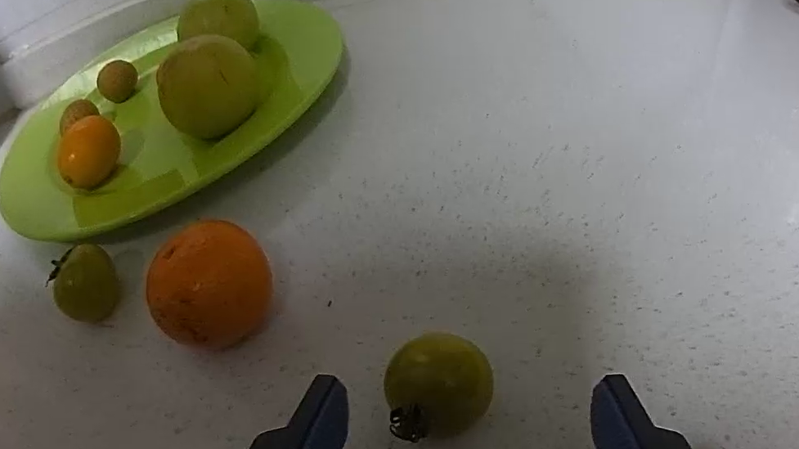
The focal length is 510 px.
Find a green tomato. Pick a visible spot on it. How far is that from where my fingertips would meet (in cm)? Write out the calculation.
Where the fingertips would meet: at (473, 386), depth ≈ 12.9 cm
Green tomato: at (437, 377), depth ≈ 12.1 cm
Ahead = object depth − fingertip depth = 12.1 − 12.9 = -0.8 cm
Right of the fingertips ≈ -0.9 cm
Down from the fingertips ≈ -0.5 cm
Total distance = √(ahead² + right² + down²) = √((-0.8)² + (-0.9)² + (-0.5)²) = 1.3 cm
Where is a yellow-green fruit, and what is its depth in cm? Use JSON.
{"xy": [209, 82], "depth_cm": 18.8}
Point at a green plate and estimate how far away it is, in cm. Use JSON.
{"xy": [164, 167], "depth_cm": 20.8}
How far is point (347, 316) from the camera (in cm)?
16.1
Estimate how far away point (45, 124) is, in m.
0.228
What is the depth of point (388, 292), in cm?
16.8
